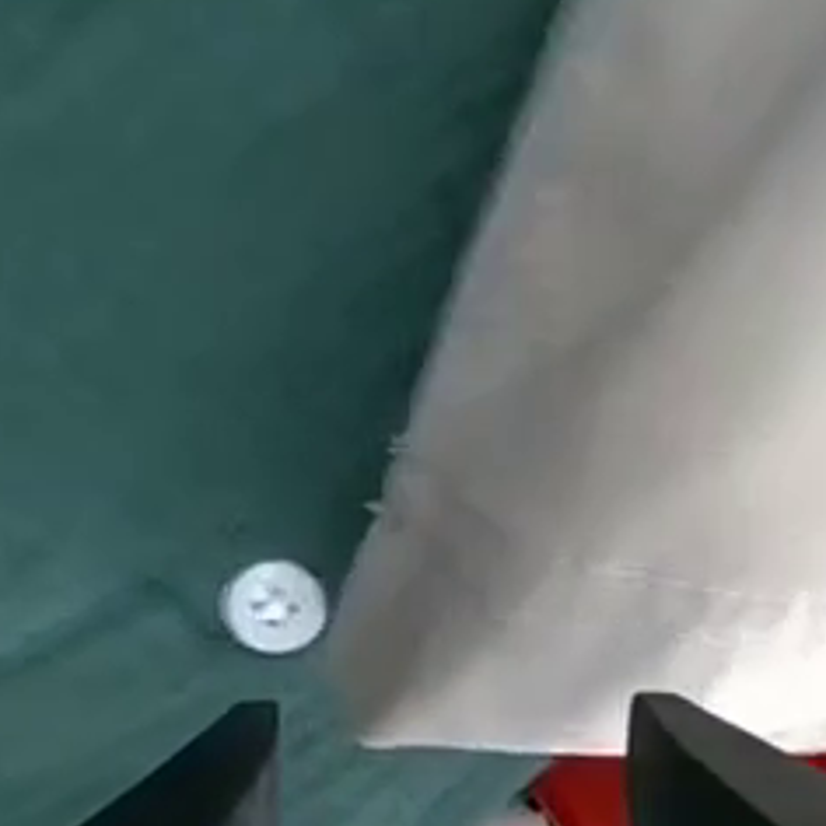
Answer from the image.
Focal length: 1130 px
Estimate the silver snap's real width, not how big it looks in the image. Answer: 1.4 cm or so.
